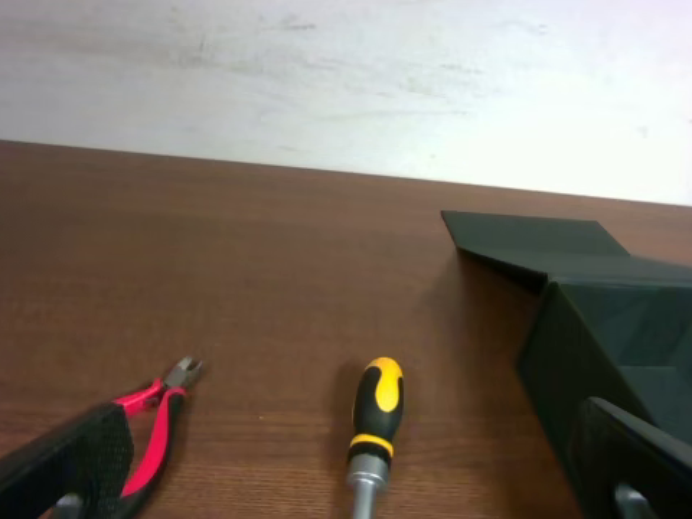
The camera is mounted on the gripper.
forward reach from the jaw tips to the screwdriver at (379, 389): 14.7 cm
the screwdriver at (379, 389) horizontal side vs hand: right
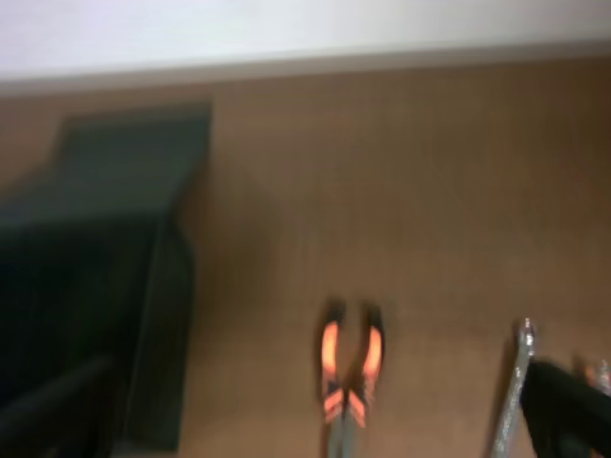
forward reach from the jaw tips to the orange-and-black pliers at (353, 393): 17.8 cm
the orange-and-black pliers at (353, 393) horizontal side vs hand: right
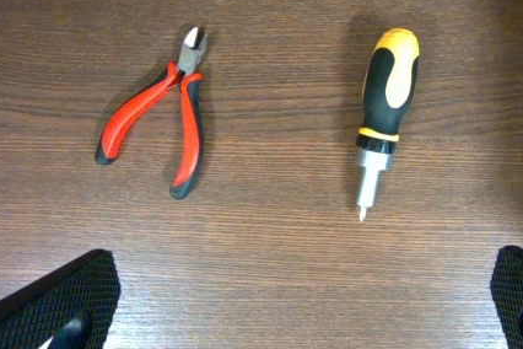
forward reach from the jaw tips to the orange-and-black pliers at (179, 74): 17.7 cm
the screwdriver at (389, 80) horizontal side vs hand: right
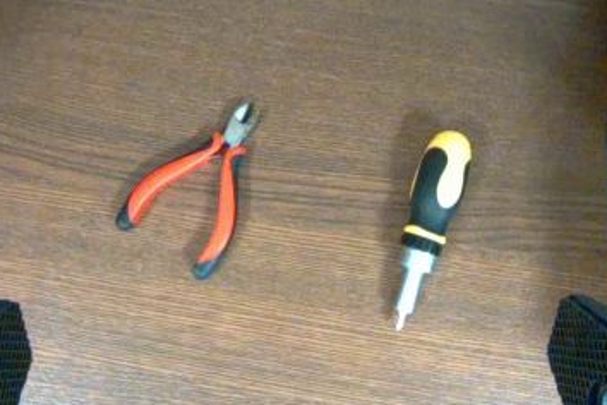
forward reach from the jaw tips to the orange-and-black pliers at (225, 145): 23.7 cm
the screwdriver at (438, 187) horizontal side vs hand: right
